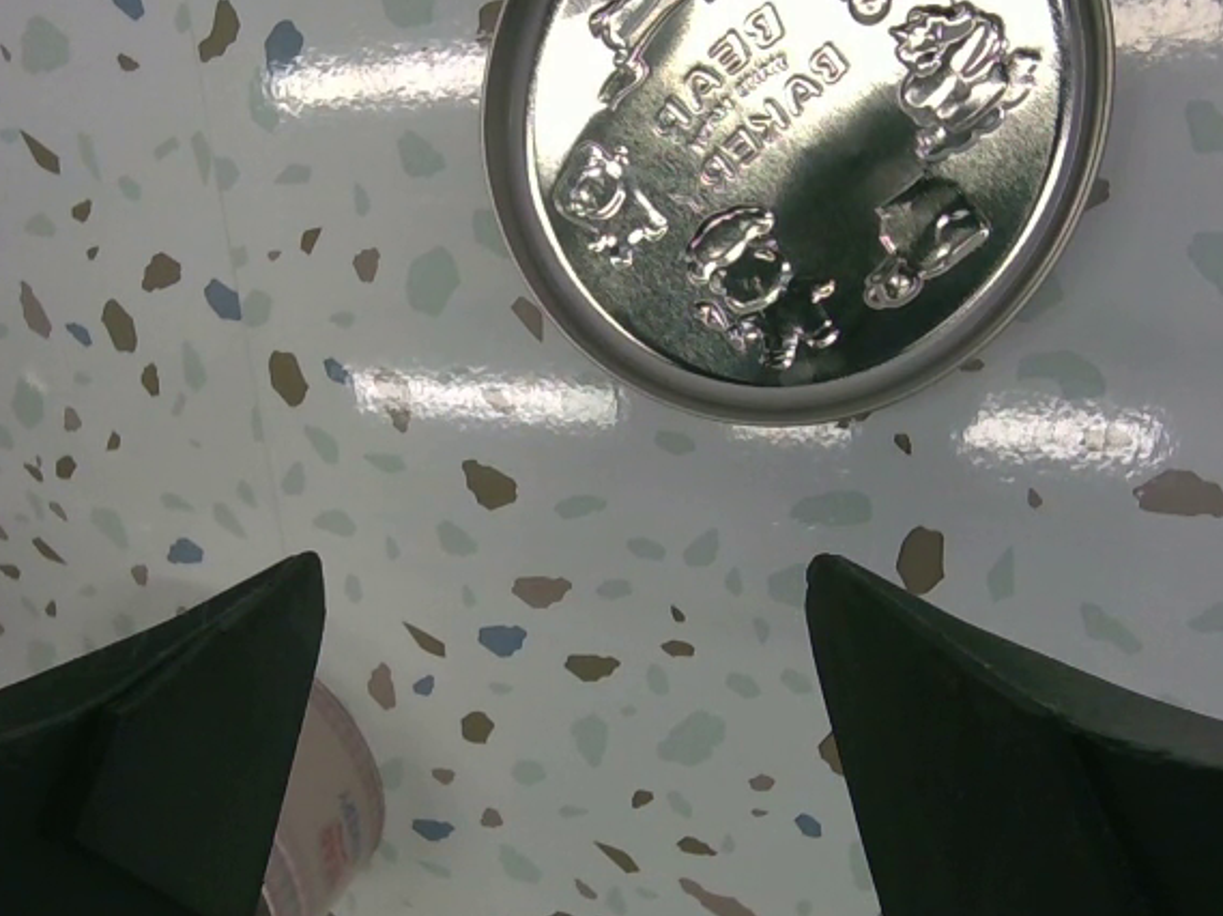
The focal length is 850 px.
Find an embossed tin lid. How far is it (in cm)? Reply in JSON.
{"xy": [792, 170], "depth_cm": 20.2}
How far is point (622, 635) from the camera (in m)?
0.271
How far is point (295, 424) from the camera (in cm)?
28.5
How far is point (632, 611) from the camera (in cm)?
26.6
